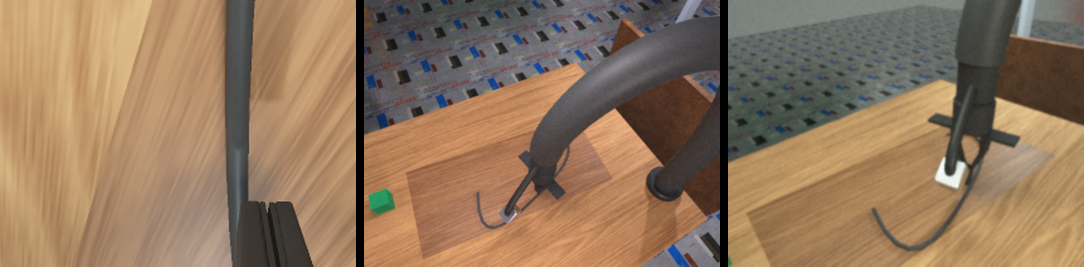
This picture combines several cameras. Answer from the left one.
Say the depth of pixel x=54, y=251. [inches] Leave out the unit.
6.1
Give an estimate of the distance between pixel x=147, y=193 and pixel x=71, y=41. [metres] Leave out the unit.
0.053
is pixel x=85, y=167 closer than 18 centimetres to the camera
yes
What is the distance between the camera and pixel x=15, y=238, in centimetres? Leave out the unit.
15.2
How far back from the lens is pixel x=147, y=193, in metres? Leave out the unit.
0.137
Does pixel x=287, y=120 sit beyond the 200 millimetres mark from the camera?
no
